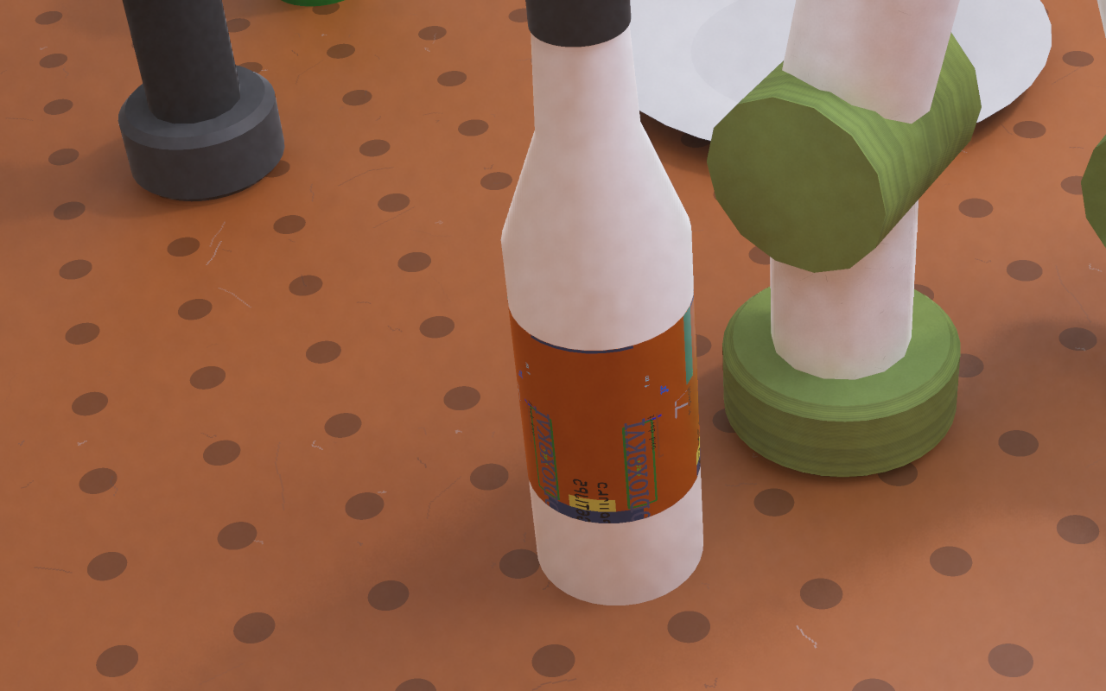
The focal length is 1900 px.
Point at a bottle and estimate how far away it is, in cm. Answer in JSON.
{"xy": [602, 321], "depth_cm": 58.3}
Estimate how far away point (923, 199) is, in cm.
83.5
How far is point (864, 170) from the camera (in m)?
0.613
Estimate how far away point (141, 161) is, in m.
0.871
